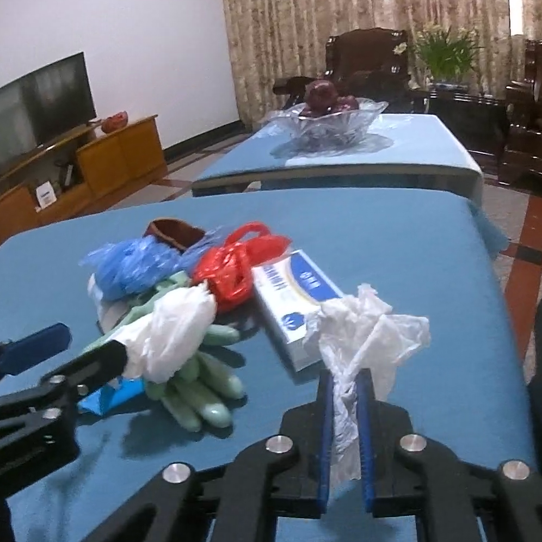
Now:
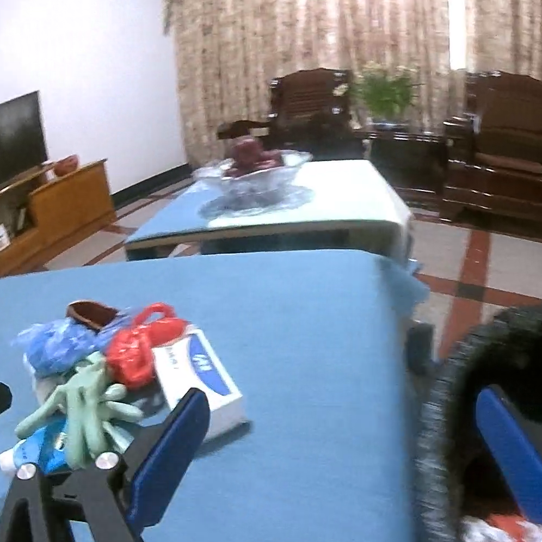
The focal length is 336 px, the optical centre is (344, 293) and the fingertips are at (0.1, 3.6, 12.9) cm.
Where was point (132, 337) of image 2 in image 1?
[226, 254]
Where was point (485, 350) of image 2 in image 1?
out of view
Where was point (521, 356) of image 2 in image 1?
out of view
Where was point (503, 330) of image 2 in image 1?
out of view
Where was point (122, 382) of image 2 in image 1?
[215, 300]
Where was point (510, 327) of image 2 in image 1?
out of view
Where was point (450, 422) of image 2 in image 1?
out of view
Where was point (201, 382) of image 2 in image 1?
[310, 301]
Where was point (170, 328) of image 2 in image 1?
[270, 246]
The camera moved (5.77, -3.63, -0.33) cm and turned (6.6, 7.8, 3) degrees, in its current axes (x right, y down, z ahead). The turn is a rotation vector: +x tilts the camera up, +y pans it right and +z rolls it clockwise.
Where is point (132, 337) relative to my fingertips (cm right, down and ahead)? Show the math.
Same point in image 1: (226, 254)
Lens distortion: too large to triangulate
Estimated depth ~ 26.4 cm
Right of the camera ~ -19.6 cm
Down from the camera ~ 4.0 cm
Offset = (right, down, depth) - fingertips = (-19.6, 4.0, 26.4) - (0.1, 3.6, 12.9) = (-19.7, 0.4, 13.5) cm
Between the fingers? no
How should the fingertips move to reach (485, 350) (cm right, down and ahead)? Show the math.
Same point in image 1: out of view, so can't triangulate
Estimated depth ~ 26.4 cm
Right of the camera ~ 12.0 cm
Down from the camera ~ 4.8 cm
Offset = (right, down, depth) - fingertips = (12.0, 4.8, 26.4) - (0.1, 3.6, 12.9) = (11.9, 1.2, 13.5) cm
Between the fingers? no
